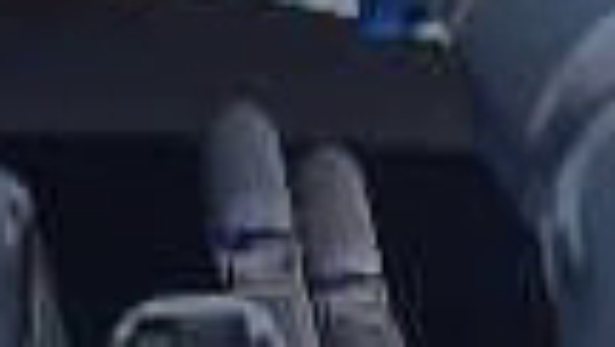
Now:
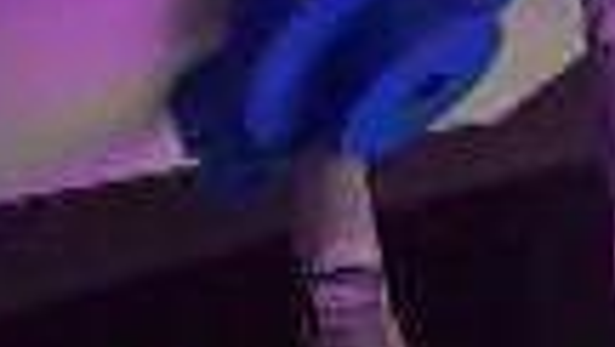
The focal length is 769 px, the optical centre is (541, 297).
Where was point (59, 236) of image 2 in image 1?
[127, 53]
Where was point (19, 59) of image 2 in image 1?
out of view
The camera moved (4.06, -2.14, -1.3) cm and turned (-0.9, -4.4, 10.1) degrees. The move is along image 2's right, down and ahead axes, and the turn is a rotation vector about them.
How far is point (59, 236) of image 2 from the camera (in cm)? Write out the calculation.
Same point in image 1: (127, 53)
Lens distortion: too large to triangulate
Depth ≈ 20.2 cm
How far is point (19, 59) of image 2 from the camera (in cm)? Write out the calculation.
Same point in image 1: out of view, so can't triangulate
Depth ≈ 10.5 cm
